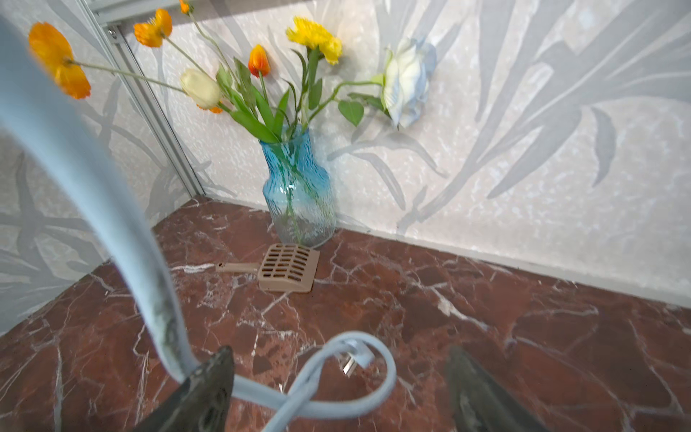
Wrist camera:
Estimate how far from the lens the spot at (269, 303) is. Measure in cm. Use a full sentence.
The distance from the camera to the spot at (269, 303) is 39.3 centimeters.
If I'm looking through this camera, how far away is the spot at (439, 338)? Measure in cm. Use a full sentence.
Seen from the camera, the spot at (439, 338) lies at a depth of 31.9 centimeters.
Work out how far the spot at (224, 412) is from the camera's viewpoint. Measure in cm. Use a full sentence.
Looking through the camera, the spot at (224, 412) is about 8.7 centimeters away.
What depth would a depth sensor at the camera report for the spot at (258, 368)? Measure in cm. Use a full sentence.
The camera depth at the spot at (258, 368) is 32.1 centimeters.
For the log: distance between the spot at (456, 37) and the spot at (439, 338)? Measure in cm. Use a full sentence.
The real-world distance between the spot at (456, 37) and the spot at (439, 338) is approximately 35.1 centimeters.
Depth-wise, which is further back, the spot at (540, 371) or the spot at (180, 211)? Use a full sentence.
For the spot at (540, 371) versus the spot at (180, 211), the deeper object is the spot at (180, 211).
